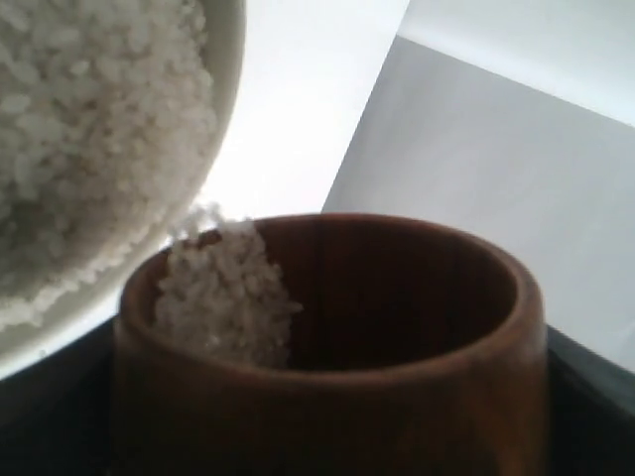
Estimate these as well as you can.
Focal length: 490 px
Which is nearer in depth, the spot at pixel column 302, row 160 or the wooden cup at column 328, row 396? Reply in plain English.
Looks like the wooden cup at column 328, row 396.
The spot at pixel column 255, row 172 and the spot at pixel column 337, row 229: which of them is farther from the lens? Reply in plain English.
The spot at pixel column 255, row 172 is further away.
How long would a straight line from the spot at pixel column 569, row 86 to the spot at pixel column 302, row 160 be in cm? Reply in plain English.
Straight line: 16.6 cm.
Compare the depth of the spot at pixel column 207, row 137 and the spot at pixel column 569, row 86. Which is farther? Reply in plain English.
The spot at pixel column 569, row 86 is the more distant one.
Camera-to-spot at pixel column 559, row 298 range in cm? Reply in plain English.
The spot at pixel column 559, row 298 sits about 34.0 cm away.
